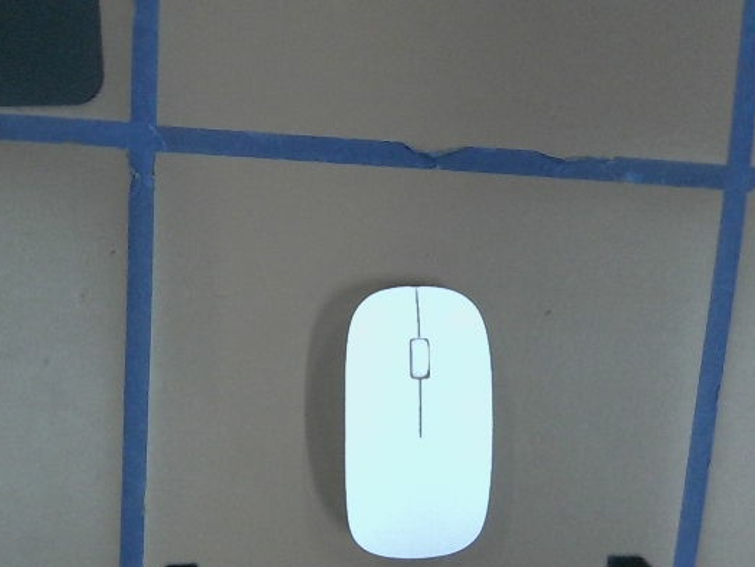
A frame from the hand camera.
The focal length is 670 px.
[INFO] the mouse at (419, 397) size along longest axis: 10cm.
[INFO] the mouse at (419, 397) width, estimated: 5cm.
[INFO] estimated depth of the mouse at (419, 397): 25cm.
